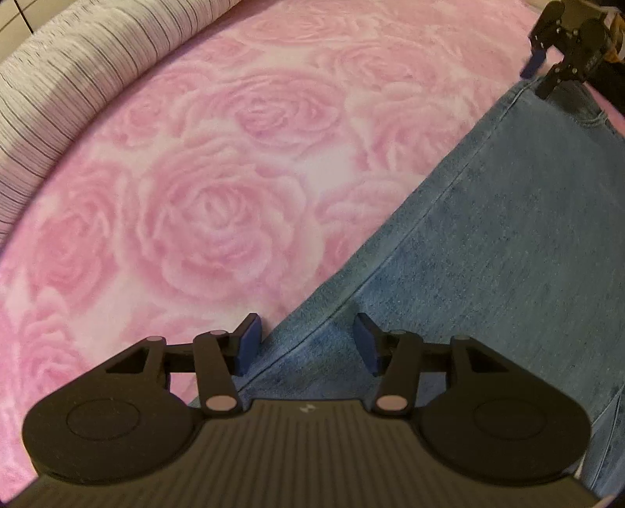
[request] please estimate depth for the point at <483, 242>
Use centimeters. A rough figure will do. Answer in a sentence.
[reply] The range from the camera to the point at <483, 242> is 16 cm.
[request] What's the range from the camera to the point at <461, 208> (centimeters)? A rough figure will do. Answer in a sentence.
[reply] In this image, the depth of the point at <461, 208> is roughly 17 cm.
[request] Find the distance between the point at <354, 253> and the camera. Use centimeters. A rough figure will do. Answer in a sentence.
[reply] The depth at the point at <354, 253> is 17 cm.
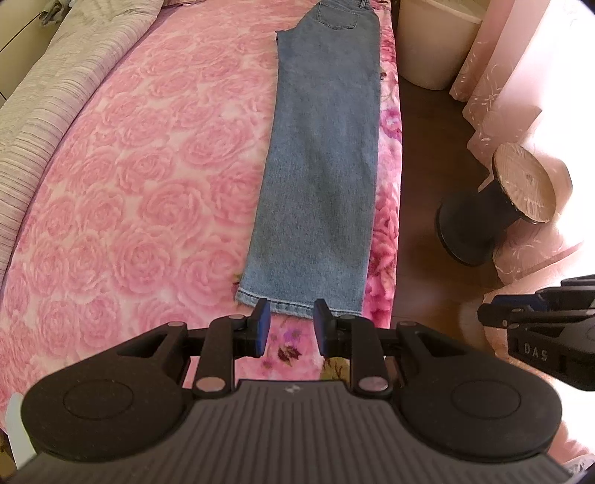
[request] please estimate depth for the point at <310, 27>
Use centimeters. A rough figure will do. Answer in a sentence.
[reply] The range from the camera to the point at <310, 27> is 58 cm.
[request] What's the range from the camera to the point at <459, 36> (centimeters)? A rough figure will do. Answer in a sentence.
[reply] In this image, the depth of the point at <459, 36> is roughly 82 cm.
[request] Find the distance between the point at <179, 291> and the camera. Use centimeters. A rough figure will do. Answer in a sentence.
[reply] The depth at the point at <179, 291> is 39 cm.
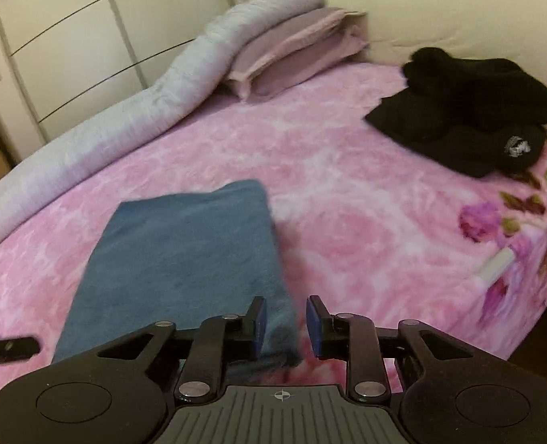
[request] please estimate depth for the point at <76, 19>
Use centimeters. A rough figure will do. Answer in a sentence.
[reply] The range from the camera to the point at <76, 19> is 125 cm.
[request] What's the range from the camera to the point at <225, 174> (centimeters)? A rough figure will do. Answer in a sentence.
[reply] In this image, the depth of the point at <225, 174> is roughly 51 cm.
[request] Find the distance between the point at <104, 30> and the camera. Use centimeters. A rough figure will do. Answer in a sentence.
[reply] The depth at the point at <104, 30> is 138 cm.
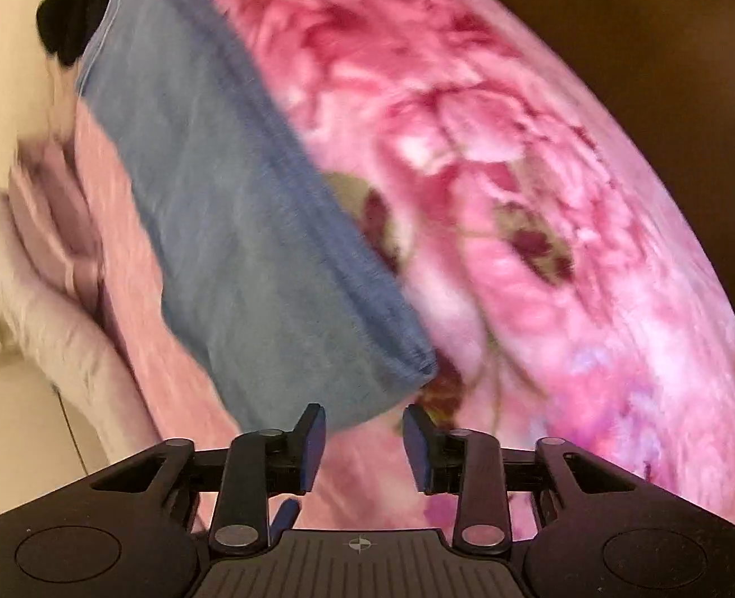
[request] please estimate depth for the point at <513, 92>
Use centimeters. A rough figure will do. Answer in a sentence.
[reply] The range from the camera to the point at <513, 92> is 24 cm.
[request] What's the range from the camera to the point at <558, 11> (centimeters)? A rough figure will do. Answer in a sentence.
[reply] In this image, the depth of the point at <558, 11> is roughly 52 cm.
[request] Find the distance between the point at <126, 432> and the camera. Use centimeters. A rough figure will do. Answer in a sentence.
[reply] The depth at the point at <126, 432> is 72 cm.
